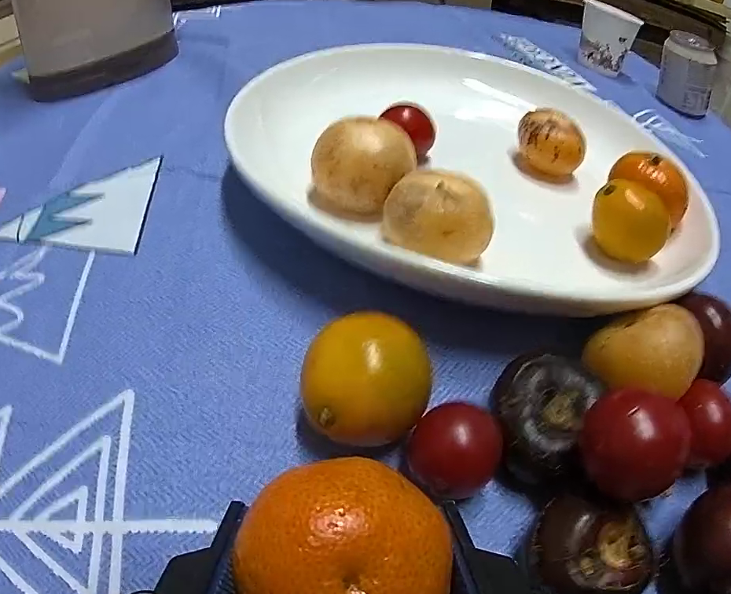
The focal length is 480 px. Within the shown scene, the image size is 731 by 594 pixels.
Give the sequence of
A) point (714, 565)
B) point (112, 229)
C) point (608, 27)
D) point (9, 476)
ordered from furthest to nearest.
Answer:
point (608, 27), point (112, 229), point (9, 476), point (714, 565)

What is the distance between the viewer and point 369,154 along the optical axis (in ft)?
0.623

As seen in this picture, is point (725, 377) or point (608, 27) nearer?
point (725, 377)

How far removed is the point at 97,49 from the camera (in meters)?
0.346

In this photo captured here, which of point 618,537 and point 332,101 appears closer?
point 618,537

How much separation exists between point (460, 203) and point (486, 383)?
0.214 ft

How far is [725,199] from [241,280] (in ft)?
1.184

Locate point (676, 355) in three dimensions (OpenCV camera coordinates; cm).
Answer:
(10.0, 1.4, 13.2)

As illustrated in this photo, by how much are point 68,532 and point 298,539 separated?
0.289 feet

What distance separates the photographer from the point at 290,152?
0.241 meters

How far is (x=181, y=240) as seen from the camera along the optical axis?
20.8 centimetres

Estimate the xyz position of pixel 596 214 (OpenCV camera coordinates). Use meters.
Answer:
(0.104, -0.041, 0.200)

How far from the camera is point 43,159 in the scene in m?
0.273

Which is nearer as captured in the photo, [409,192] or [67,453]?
[67,453]

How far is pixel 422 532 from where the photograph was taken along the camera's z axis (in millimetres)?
85

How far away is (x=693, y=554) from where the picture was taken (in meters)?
0.100

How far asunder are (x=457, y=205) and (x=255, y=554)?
0.439 ft

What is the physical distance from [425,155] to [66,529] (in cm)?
24.0

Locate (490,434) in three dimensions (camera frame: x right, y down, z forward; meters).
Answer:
(0.035, 0.036, 0.125)

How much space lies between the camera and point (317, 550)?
0.253ft

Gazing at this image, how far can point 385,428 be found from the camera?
124 millimetres

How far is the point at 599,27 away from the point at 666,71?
0.089 m

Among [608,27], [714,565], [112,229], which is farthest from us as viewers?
[608,27]
